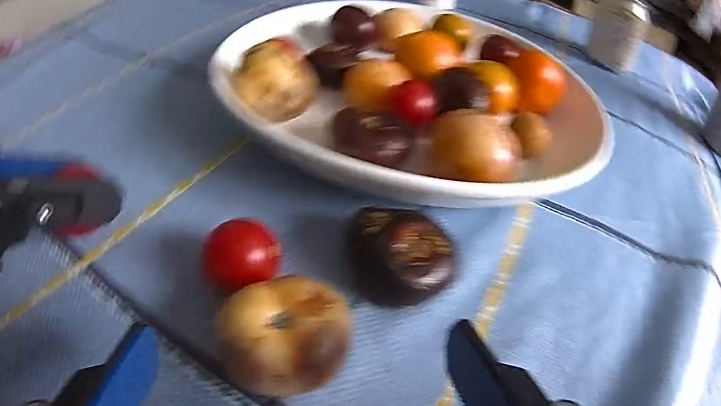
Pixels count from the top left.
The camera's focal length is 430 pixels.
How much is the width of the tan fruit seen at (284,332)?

To fit around the tan fruit seen at (284,332), the fingers should spread 0.043 meters.

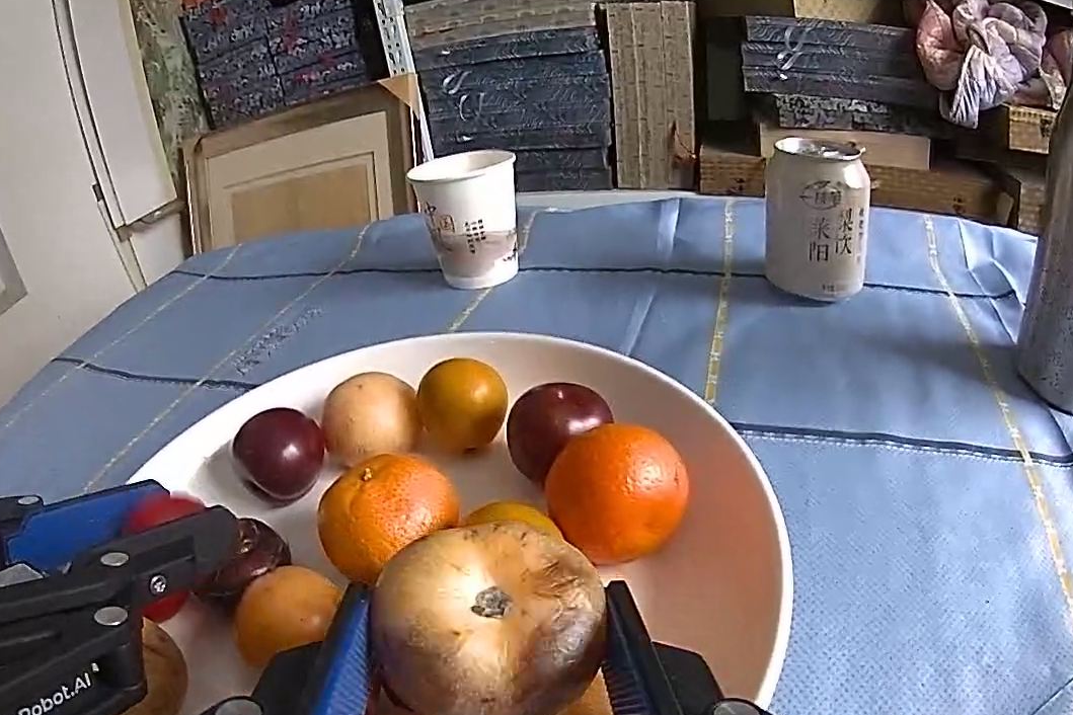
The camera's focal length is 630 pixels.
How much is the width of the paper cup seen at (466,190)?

To fit around the paper cup seen at (466,190), the fingers should spread 0.057 meters.

